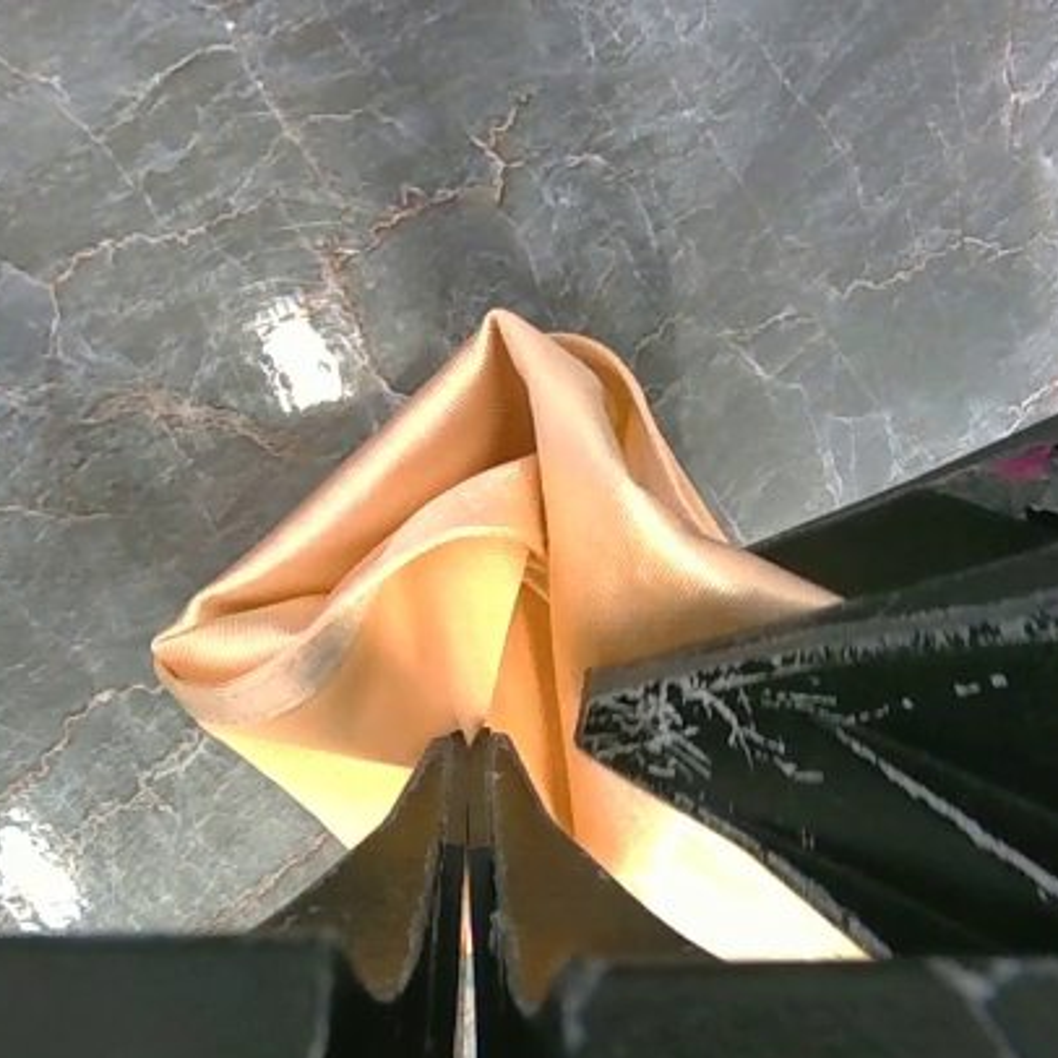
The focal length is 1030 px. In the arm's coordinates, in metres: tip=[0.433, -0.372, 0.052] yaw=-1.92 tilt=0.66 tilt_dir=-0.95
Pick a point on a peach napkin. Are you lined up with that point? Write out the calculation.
Peach napkin: at (514, 540)
Spot straight below the gripper: (385, 668)
Error right in the picture ~ 0.009 m
Error up in the picture ~ 0.031 m
Picture right, in the arm's axes = (cos(yaw), sin(yaw)) = (cos(-1.92), sin(-1.92)) = (-0.342, -0.940)
Picture up, in the arm's axes = (-sin(yaw), cos(yaw)) = (0.940, -0.342)
Move = error right * picture right + error up * picture up = 0.009 * (-0.342, -0.940) + 0.031 * (0.940, -0.342) = (0.026, -0.019) m
Goal = tip + move = (0.433, -0.372) + (0.026, -0.019) = (0.459, -0.391) m
Length of the move = sqrt(0.026**2 + (-0.019)**2) = 0.032 m
Lined up (within 0.02 m)? 0.032 >= 0.02, so no
